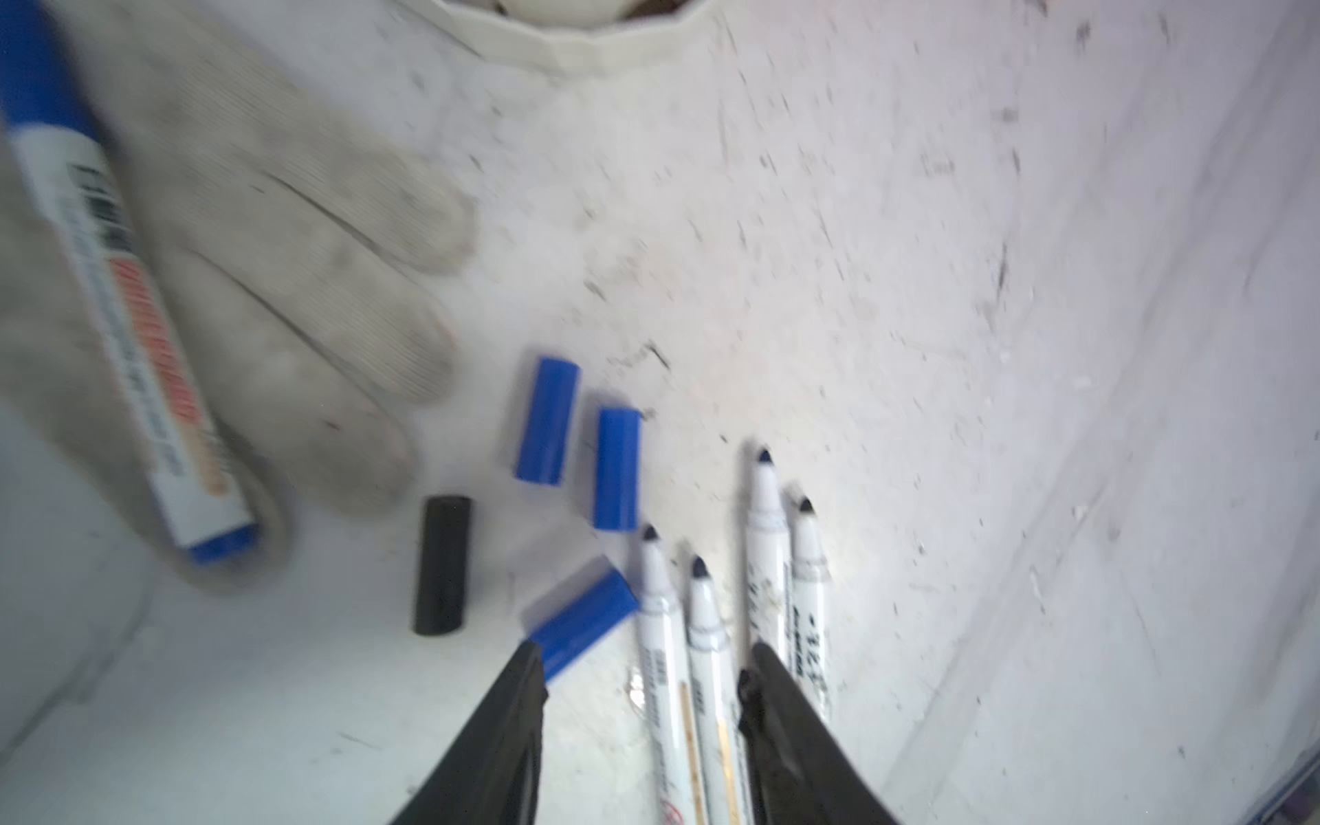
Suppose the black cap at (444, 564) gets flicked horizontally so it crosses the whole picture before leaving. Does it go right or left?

right

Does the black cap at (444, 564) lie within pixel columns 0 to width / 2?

yes

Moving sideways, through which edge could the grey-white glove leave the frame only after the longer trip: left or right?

right

